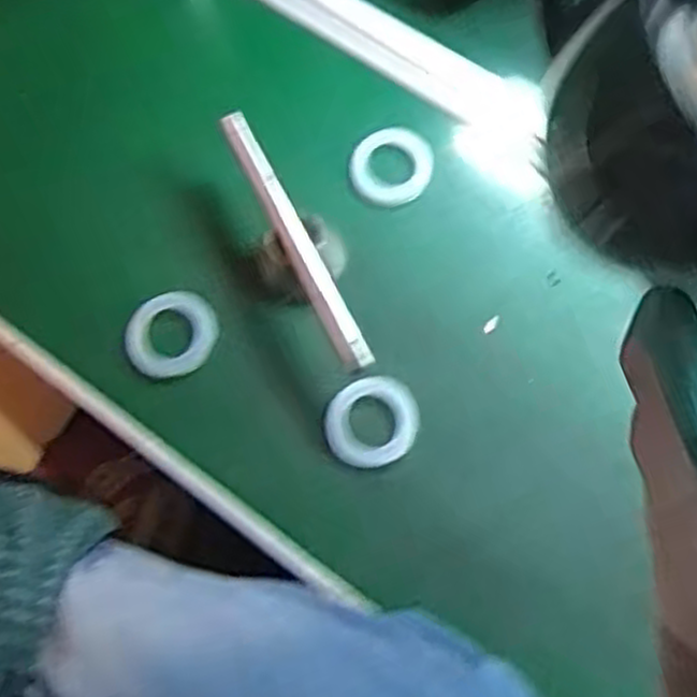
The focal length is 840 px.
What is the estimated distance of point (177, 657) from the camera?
475 millimetres

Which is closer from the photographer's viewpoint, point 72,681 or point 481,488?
point 72,681

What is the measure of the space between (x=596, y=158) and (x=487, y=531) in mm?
290

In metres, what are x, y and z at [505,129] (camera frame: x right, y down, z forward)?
(0.120, -0.168, 0.620)

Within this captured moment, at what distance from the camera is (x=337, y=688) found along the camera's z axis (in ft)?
1.508

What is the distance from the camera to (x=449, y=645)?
0.489 meters

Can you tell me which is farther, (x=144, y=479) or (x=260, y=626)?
(x=144, y=479)

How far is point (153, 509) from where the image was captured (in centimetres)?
65.6

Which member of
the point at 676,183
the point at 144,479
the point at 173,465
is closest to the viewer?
the point at 676,183

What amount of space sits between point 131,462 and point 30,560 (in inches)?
6.03

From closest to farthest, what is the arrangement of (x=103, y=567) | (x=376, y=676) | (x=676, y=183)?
(x=676, y=183)
(x=376, y=676)
(x=103, y=567)

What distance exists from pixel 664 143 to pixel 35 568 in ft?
1.379

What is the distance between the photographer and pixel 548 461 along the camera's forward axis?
55.4 cm

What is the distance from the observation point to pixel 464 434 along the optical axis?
57.6 centimetres

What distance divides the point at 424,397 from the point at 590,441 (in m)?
0.114

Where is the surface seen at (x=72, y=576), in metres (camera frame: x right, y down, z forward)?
(-0.162, 0.132, 0.519)

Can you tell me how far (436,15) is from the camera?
0.663 m

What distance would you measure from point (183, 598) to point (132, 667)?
4.4 centimetres

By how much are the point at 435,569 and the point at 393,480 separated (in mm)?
62

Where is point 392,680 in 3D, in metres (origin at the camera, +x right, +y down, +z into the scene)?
(0.023, 0.171, 0.462)

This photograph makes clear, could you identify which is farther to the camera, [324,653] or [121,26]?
[121,26]

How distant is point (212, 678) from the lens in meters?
0.467

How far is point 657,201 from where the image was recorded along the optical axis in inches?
13.06
